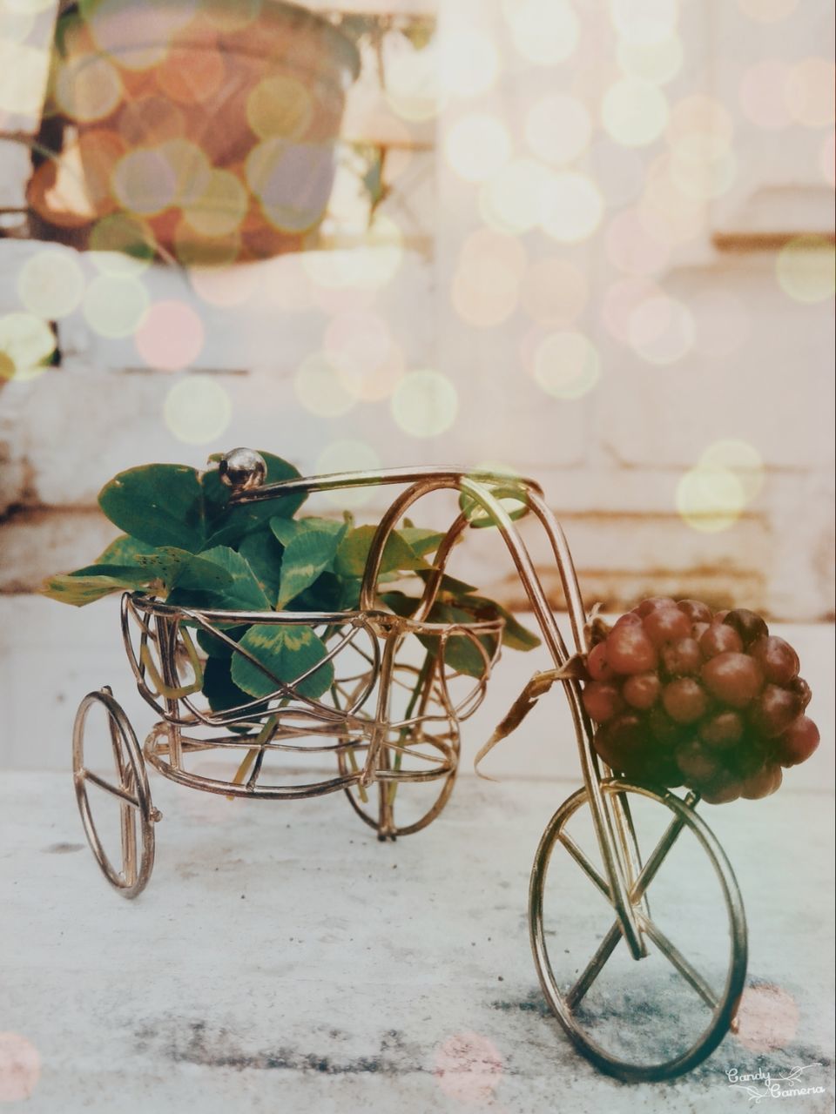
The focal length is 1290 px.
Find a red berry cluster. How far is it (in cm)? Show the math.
Location: (699, 701)
Opposite edges: (588, 659), (817, 745)
Size in the image = √((817 − 588)² + (745 − 659)²) = 245 px
Real size ≈ 1.9 cm
Distance = focal length × real size / size in the image = 1290 × 1.9 / 245 = 10.0 cm
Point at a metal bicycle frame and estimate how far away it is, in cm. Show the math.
Location: (546, 621)
Opposite edges: (409, 468), (643, 953)
Size in the image = √((643 − 409)² + (953 − 468)²) = 538 px
Real size ≈ 4.7 cm
Distance = focal length × real size / size in the image = 1290 × 4.7 / 538 = 11.3 cm
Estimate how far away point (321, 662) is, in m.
0.121
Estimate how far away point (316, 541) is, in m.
0.125
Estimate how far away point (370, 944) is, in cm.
13.0
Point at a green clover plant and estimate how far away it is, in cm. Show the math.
Location: (262, 576)
Opposite edges: (48, 580), (536, 640)
Size in the image = √((536 − 48)² + (640 − 580)²) = 492 px
Real size ≈ 4.8 cm
Distance = focal length × real size / size in the image = 1290 × 4.8 / 492 = 12.6 cm
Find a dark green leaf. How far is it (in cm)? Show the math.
Location: (158, 505)
Opposite edges: (104, 487), (205, 521)
Size in the image = √((205 − 104)² + (521 − 487)²) = 107 px
Real size ≈ 1.0 cm
Distance = focal length × real size / size in the image = 1290 × 1.0 / 107 = 12.1 cm
